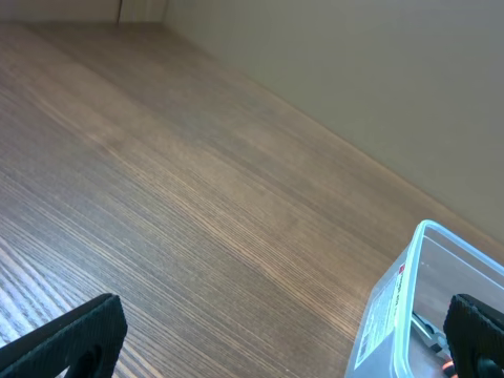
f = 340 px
<question>How far to the side of the end effector does the container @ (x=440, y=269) lie?</question>
<answer>About 14.7 cm to the right.</answer>
<question>How much does the wrist need to advance for the fingertips to be even with the container?</question>
<answer>About 19.1 cm.</answer>
